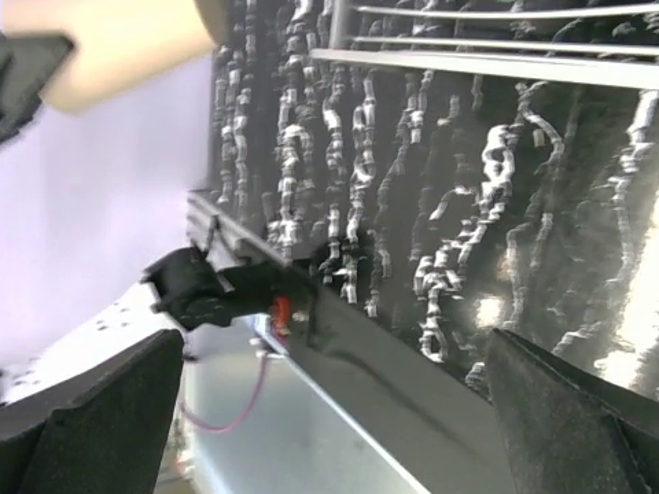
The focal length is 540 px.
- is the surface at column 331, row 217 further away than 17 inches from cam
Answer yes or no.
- Yes
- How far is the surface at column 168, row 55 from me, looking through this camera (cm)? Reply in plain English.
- In camera coordinates, the surface at column 168, row 55 has a depth of 36.3 centimeters.
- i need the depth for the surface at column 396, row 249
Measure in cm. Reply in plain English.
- The estimated depth of the surface at column 396, row 249 from the camera is 49.3 centimeters.
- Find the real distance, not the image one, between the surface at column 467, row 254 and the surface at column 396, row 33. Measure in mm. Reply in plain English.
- The Euclidean distance from the surface at column 467, row 254 to the surface at column 396, row 33 measures 203 millimeters.
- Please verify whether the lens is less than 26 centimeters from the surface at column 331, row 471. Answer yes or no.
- No
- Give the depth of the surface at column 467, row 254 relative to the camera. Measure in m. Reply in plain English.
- The surface at column 467, row 254 is at a depth of 0.423 meters.
